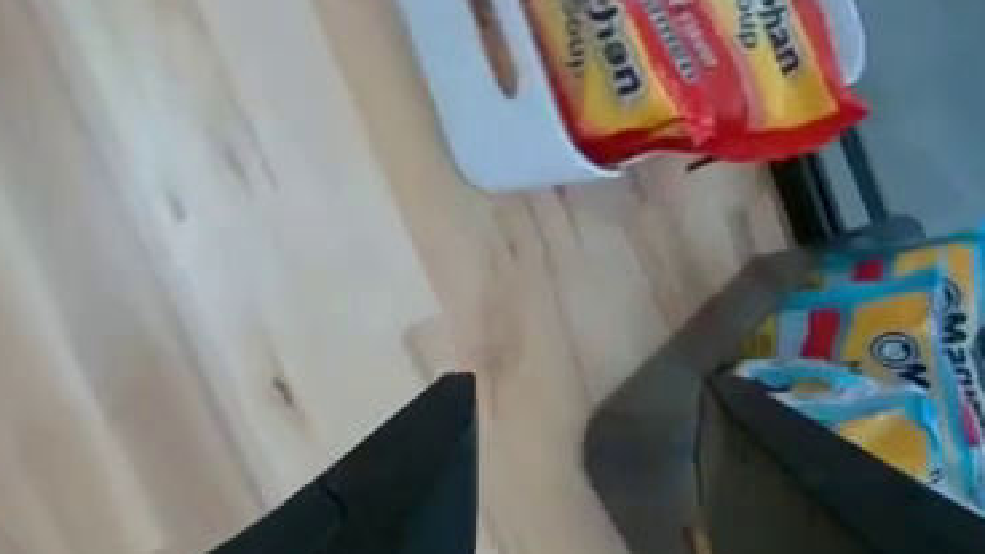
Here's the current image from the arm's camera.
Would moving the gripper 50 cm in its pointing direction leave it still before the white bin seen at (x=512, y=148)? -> no
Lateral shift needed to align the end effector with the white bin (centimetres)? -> Estimate: 0.9 cm left.
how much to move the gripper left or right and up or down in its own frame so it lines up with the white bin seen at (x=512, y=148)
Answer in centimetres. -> Go 0.9 cm left and 2.0 cm down.
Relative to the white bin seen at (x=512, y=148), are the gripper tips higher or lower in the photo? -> The gripper tips are lower in the photo.
